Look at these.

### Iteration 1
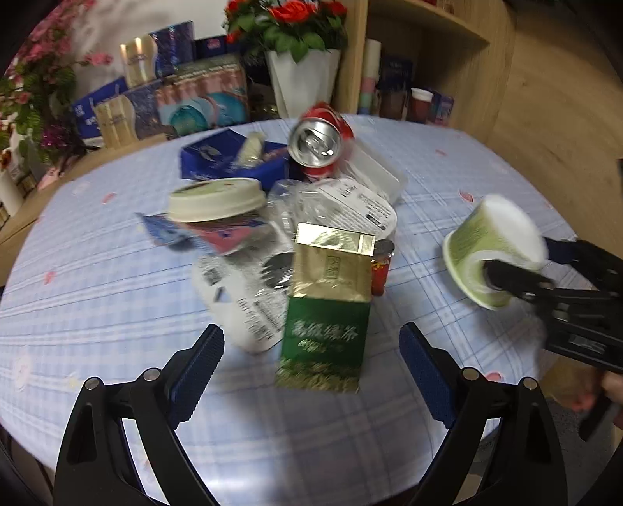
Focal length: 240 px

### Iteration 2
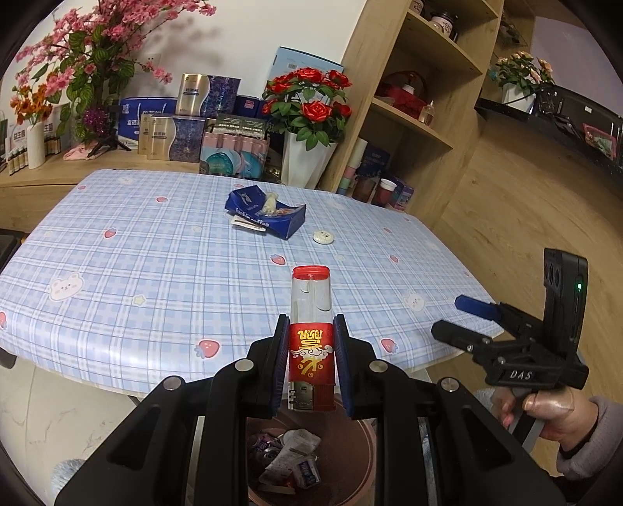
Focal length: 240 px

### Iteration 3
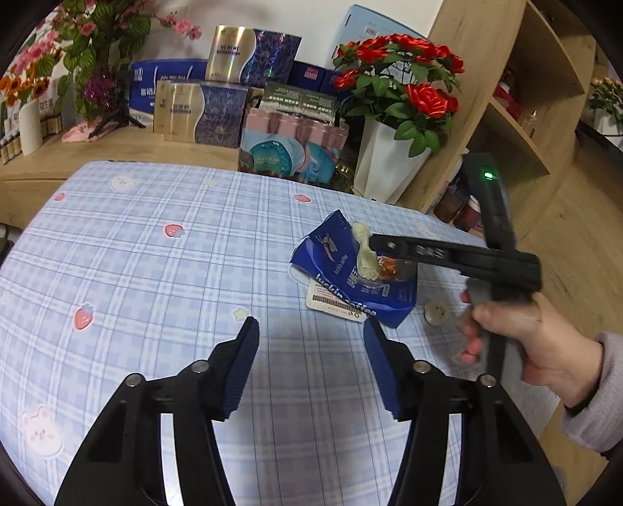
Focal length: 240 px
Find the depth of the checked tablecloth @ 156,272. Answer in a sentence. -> From the viewpoint of this photo, the checked tablecloth @ 156,272 is 223 millimeters away.
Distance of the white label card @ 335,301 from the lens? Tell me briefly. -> The white label card @ 335,301 sits 255 millimeters from the camera.
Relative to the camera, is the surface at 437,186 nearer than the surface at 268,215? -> No.
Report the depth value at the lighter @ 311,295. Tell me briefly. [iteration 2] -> The camera is separated from the lighter @ 311,295 by 130 millimeters.
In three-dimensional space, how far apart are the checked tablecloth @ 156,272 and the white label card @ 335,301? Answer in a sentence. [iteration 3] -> A string stretched from the checked tablecloth @ 156,272 to the white label card @ 335,301 would measure 200 millimeters.
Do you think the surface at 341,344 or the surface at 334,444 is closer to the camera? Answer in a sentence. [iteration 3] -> Between the surface at 341,344 and the surface at 334,444, the one closer to the camera is the surface at 334,444.
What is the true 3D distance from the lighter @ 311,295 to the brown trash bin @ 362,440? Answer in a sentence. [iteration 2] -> Taking depth into account, the lighter @ 311,295 and the brown trash bin @ 362,440 are 407 millimeters apart.
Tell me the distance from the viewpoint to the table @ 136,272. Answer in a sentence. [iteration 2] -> The camera sees the table @ 136,272 at a depth of 285 millimeters.
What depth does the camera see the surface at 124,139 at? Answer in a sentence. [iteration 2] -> Along the camera's viewing axis, the surface at 124,139 is 670 millimeters out.
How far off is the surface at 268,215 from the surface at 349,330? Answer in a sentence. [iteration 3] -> As the crow flies, the surface at 349,330 to the surface at 268,215 is 205 millimeters.
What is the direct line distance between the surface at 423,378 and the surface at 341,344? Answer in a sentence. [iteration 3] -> As the crow flies, the surface at 423,378 to the surface at 341,344 is 176 millimeters.
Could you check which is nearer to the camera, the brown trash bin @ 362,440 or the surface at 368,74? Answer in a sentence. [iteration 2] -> Between the brown trash bin @ 362,440 and the surface at 368,74, the one closer to the camera is the brown trash bin @ 362,440.
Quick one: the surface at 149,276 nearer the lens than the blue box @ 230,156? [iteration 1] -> Yes.
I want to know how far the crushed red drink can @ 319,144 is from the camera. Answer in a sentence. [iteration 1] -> In camera coordinates, the crushed red drink can @ 319,144 has a depth of 216 millimeters.
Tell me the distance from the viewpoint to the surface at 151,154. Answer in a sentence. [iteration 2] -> The camera is separated from the surface at 151,154 by 675 millimeters.
